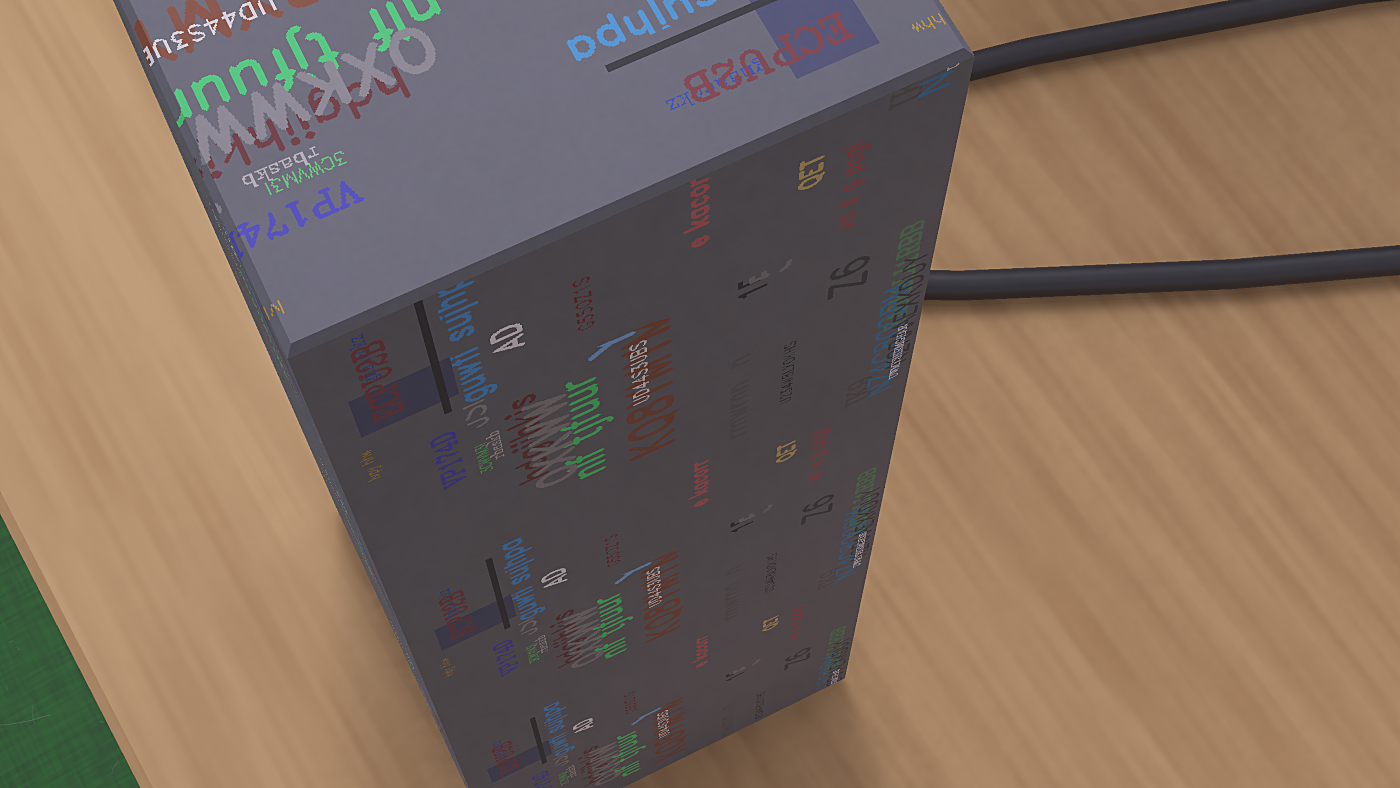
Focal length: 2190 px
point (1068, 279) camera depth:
40.1 centimetres
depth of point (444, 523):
23.0 centimetres
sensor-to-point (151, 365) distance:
40.0 centimetres
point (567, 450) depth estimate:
22.9 centimetres
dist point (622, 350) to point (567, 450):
1.9 centimetres
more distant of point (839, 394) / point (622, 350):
point (839, 394)
